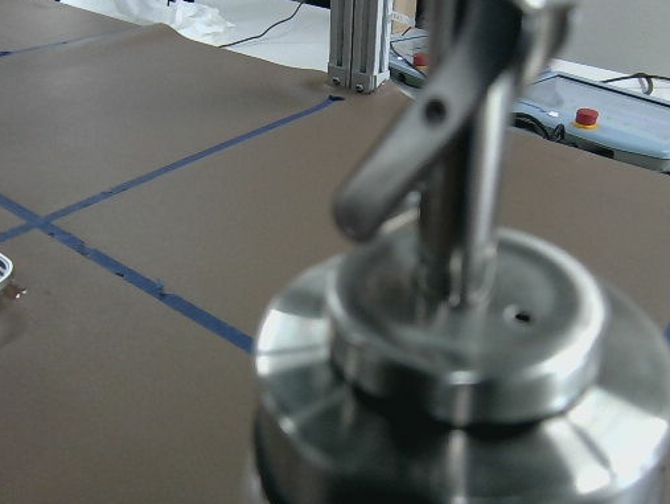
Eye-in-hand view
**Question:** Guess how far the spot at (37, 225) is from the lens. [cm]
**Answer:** 44.3 centimetres

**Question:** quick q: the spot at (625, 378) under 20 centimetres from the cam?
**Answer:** yes

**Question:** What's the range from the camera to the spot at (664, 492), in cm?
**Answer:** 26.4 centimetres

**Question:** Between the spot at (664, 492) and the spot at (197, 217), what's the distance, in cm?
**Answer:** 34.4 centimetres

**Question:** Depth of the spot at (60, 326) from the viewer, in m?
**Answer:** 0.351 metres

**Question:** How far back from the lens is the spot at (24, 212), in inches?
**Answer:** 18.0 inches

